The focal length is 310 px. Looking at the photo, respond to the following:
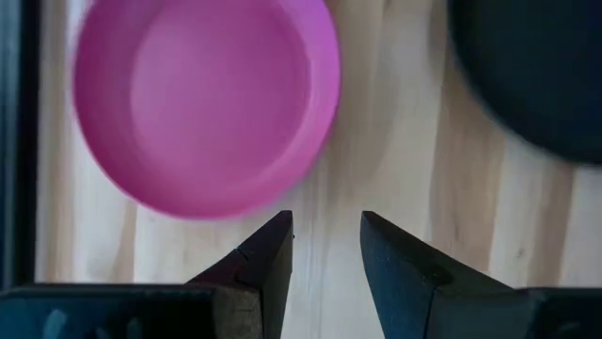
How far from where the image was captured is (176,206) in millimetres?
217

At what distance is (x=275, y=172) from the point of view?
21.1cm

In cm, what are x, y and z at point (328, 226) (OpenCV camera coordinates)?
(1.9, 4.0, 22.3)

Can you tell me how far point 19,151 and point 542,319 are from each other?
33.7 cm

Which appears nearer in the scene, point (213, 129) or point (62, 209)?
point (213, 129)

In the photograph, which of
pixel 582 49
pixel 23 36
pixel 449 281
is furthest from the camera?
pixel 23 36

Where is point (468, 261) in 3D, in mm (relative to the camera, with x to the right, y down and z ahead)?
(115, 62, 209)

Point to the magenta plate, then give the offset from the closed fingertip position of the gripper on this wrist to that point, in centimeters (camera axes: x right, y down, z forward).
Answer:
(208, 104), offset (-8.1, -7.0, 11.8)

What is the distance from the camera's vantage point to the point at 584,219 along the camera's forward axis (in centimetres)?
19.6

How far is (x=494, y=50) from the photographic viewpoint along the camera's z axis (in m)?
0.190

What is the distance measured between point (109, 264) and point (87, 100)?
13.4 cm

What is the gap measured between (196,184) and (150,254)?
0.076 metres

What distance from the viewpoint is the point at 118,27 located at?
0.223 metres

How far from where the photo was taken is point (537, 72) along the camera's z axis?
18.7 cm

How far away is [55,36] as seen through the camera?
248 millimetres

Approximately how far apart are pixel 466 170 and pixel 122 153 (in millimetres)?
249

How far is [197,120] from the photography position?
0.230 metres

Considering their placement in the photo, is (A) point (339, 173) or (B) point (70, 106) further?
(B) point (70, 106)
